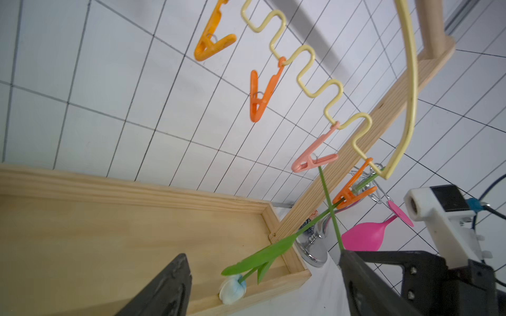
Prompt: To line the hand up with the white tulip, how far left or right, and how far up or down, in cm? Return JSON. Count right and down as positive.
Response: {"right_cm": -4.6, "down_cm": 21.8}

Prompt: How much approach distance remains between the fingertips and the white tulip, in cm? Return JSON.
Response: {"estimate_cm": 10.2}

